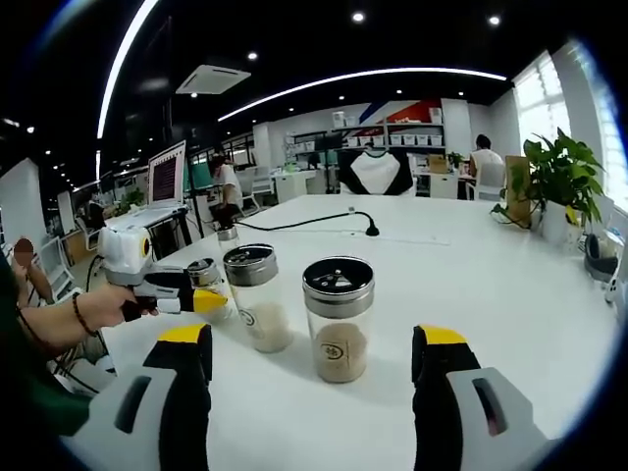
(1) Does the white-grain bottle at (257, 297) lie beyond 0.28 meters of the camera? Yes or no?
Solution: no
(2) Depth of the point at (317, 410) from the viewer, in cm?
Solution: 13.9 centimeters
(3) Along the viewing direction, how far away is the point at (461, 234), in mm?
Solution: 464 millimeters
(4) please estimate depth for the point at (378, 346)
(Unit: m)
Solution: 0.205 meters
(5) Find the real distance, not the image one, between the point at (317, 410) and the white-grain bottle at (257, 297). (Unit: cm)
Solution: 12.6 centimeters
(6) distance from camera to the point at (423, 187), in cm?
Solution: 290.9 centimeters
